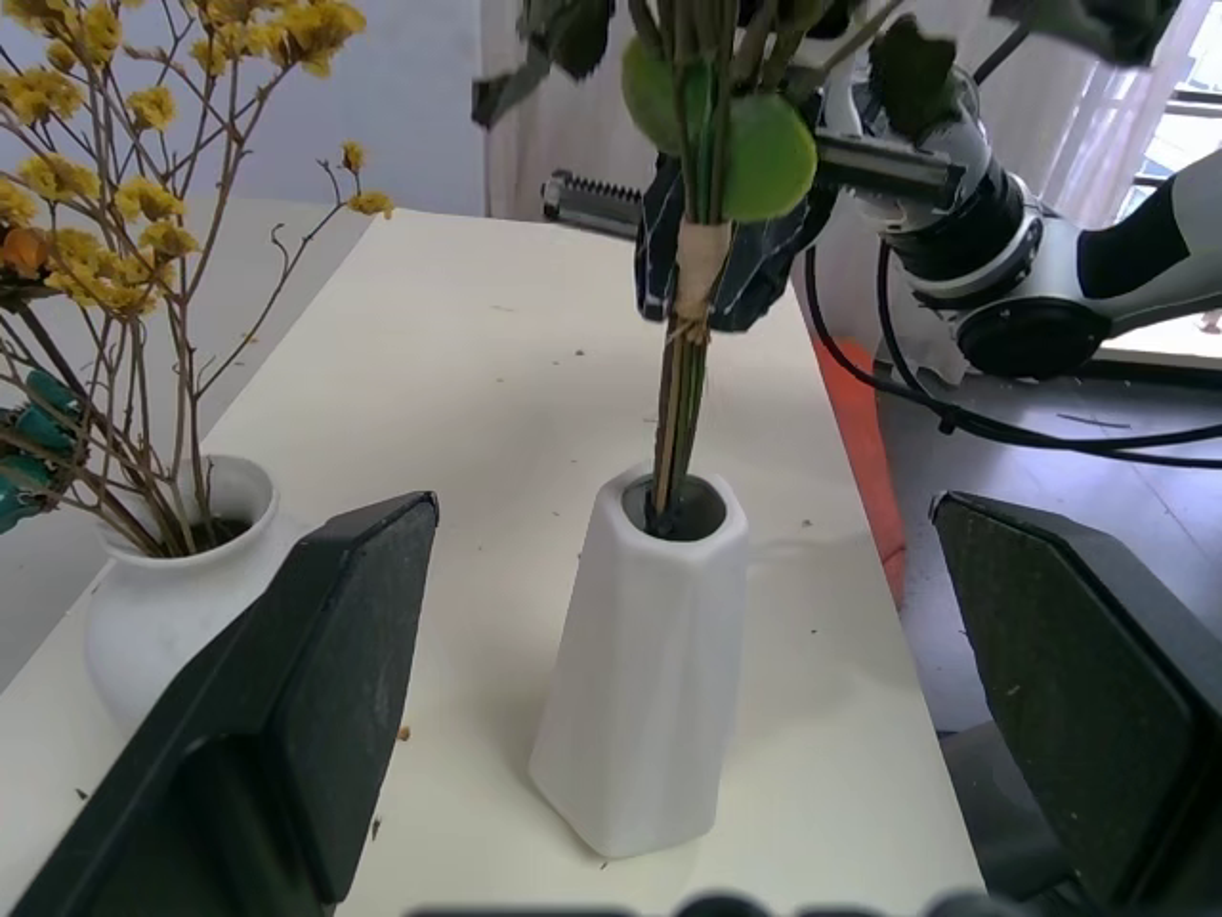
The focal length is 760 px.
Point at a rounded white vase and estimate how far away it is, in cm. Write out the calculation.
Pixel: (642, 692)
Edge pixels: (560, 647), (738, 682)
Size in pixels = sqrt((738 - 560)^2 + (682 - 647)^2) = 181 px
Real size ≈ 5.5 cm
Depth = focal length * real size / size in pixels = 760 * 5.5 / 181 = 23.1 cm
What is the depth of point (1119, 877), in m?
0.07
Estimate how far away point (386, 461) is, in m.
0.43
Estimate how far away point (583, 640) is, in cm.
22.1
